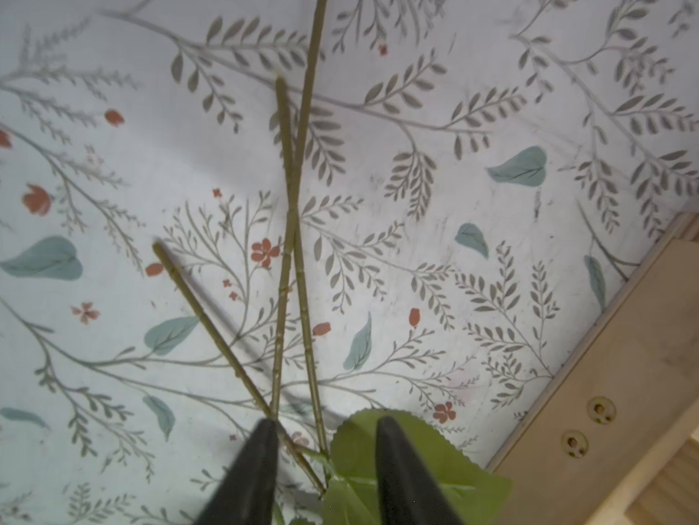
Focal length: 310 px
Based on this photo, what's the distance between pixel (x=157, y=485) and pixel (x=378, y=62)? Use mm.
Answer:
231
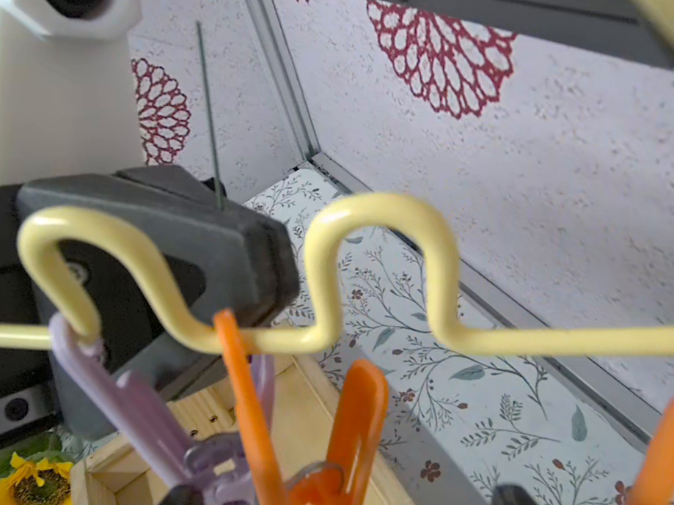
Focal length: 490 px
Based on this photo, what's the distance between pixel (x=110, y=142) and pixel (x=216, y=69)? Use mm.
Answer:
648
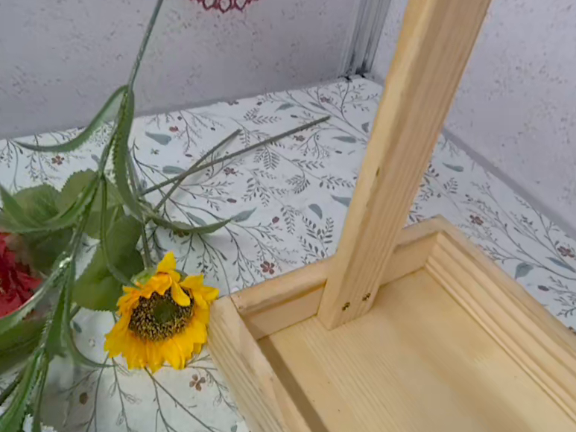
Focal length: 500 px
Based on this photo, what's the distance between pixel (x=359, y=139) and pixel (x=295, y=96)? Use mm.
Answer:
117
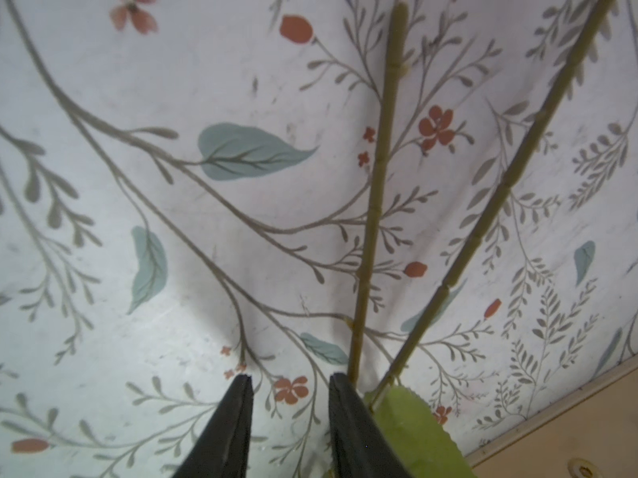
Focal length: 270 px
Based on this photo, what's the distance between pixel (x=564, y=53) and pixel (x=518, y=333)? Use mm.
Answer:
113
